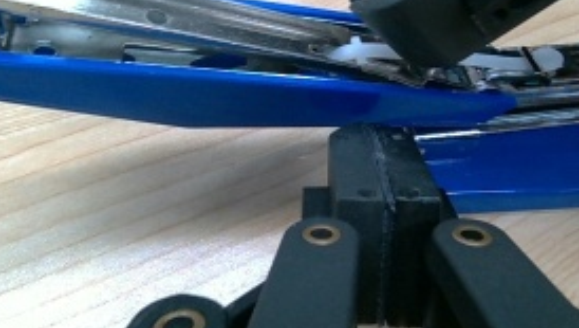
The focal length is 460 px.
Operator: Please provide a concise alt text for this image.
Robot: An opened blue stapler lies on a pale wood-grain surface beside a black gripper.
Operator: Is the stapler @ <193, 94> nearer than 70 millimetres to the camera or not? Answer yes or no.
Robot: no
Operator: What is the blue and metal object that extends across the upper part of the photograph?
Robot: An opened stapler
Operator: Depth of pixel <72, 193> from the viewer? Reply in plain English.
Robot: 119 millimetres from the camera.
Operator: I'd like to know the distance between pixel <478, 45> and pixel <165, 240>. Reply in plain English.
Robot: About 83 millimetres.
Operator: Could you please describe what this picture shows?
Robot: The picture shows a close view of black gripper parts with brass-colored rings at their joints, positioned at an open blue stapler with metal and white inner parts, on a light wood-grain surface.
